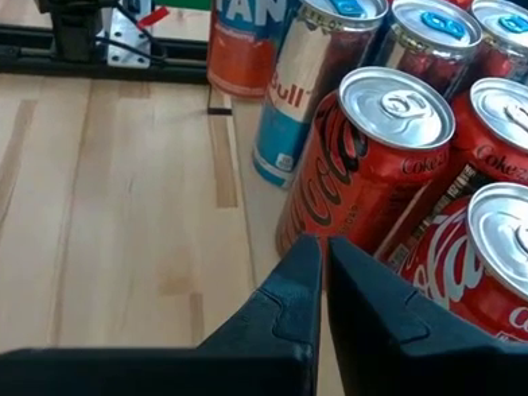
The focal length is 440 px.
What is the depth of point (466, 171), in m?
0.21
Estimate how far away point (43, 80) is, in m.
0.53
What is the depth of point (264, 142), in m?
0.29
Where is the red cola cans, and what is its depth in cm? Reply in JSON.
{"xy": [392, 147], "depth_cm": 17.8}
